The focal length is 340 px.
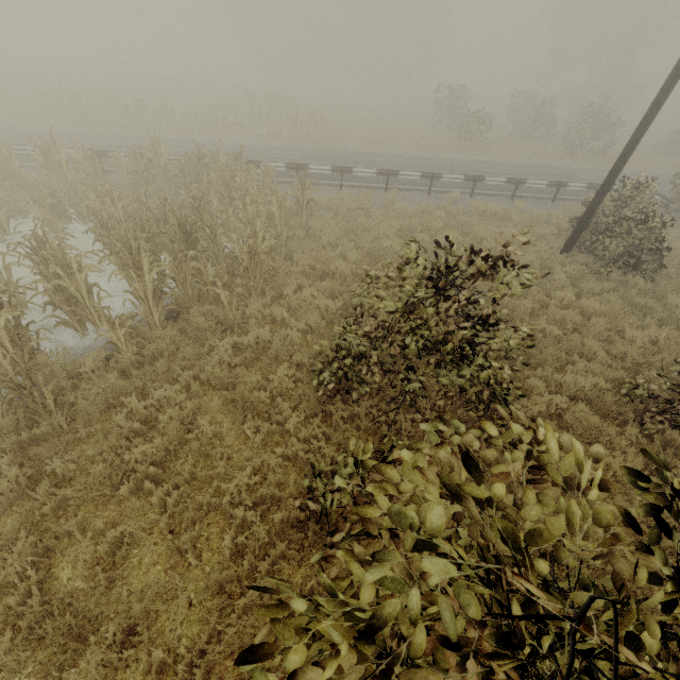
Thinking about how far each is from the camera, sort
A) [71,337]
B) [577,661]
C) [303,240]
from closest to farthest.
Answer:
[577,661], [71,337], [303,240]

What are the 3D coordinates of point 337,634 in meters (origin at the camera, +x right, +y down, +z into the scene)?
(-0.01, 1.21, 1.40)

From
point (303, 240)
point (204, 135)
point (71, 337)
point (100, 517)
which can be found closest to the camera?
point (100, 517)

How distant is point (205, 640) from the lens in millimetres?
3600

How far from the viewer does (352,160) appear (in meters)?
18.4

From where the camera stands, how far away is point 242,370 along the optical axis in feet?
20.6

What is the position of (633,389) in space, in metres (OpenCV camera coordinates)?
(5.82, 0.98, 6.74)

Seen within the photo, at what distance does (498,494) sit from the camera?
158cm

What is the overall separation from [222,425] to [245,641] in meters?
2.96

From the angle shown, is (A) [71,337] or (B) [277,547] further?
(A) [71,337]

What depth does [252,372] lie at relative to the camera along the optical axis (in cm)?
644

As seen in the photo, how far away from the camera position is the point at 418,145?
75.2 ft

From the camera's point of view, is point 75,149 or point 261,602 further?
point 75,149

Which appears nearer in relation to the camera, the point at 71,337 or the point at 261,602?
the point at 261,602

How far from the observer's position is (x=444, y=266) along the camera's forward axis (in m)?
4.02

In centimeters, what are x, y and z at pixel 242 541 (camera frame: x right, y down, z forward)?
(-122, 253, 428)

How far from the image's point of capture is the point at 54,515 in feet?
14.7

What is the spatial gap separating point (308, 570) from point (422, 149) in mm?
25015

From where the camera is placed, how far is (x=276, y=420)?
5.73 m

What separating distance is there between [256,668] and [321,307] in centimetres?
640

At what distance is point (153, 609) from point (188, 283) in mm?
5785
